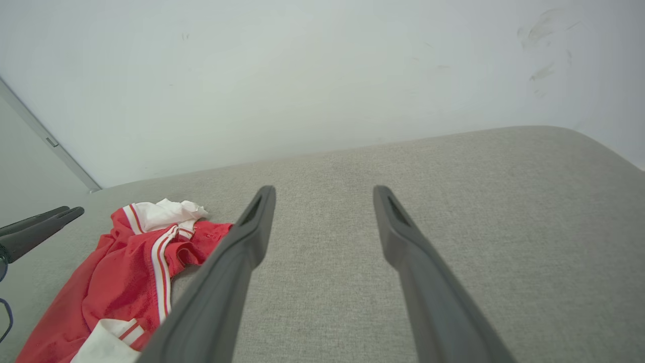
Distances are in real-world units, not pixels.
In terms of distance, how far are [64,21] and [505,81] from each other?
41.19 inches

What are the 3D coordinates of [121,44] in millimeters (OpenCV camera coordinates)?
(-488, -330, 580)

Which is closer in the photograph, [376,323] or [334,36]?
[376,323]

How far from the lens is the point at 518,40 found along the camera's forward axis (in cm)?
47.2

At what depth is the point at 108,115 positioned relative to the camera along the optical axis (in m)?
0.712

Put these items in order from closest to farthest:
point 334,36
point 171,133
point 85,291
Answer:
point 85,291
point 334,36
point 171,133

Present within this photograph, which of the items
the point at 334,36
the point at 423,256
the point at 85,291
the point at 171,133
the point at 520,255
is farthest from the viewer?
the point at 171,133

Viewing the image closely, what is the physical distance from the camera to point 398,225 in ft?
0.281

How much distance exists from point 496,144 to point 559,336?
28.5cm

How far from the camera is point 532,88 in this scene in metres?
0.521

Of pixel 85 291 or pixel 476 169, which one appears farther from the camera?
pixel 476 169

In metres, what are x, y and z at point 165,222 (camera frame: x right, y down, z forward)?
(-0.230, 0.065, 0.360)

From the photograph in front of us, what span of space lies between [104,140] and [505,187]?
1051 mm

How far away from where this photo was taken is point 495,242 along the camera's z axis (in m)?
0.241

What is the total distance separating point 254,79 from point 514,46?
0.565m

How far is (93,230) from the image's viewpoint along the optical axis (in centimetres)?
43.2

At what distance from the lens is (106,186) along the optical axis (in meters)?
0.909

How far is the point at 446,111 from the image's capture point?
1.896 feet

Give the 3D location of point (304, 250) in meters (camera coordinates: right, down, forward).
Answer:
(-0.018, 0.082, 0.282)

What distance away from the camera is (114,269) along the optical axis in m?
0.269

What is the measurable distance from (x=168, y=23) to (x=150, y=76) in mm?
153

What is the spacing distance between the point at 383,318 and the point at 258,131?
1.891ft

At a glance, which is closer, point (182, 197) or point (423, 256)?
point (423, 256)
